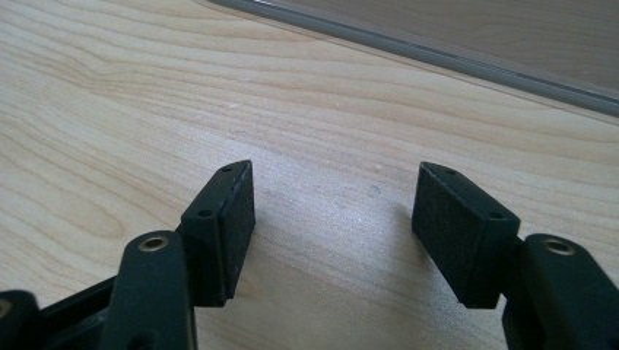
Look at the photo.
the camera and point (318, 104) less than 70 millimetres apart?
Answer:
no
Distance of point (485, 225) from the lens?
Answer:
around 62 millimetres
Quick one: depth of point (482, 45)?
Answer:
around 148 millimetres
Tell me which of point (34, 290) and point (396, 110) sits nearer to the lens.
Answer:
point (34, 290)
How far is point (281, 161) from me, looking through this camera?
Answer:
around 119 millimetres
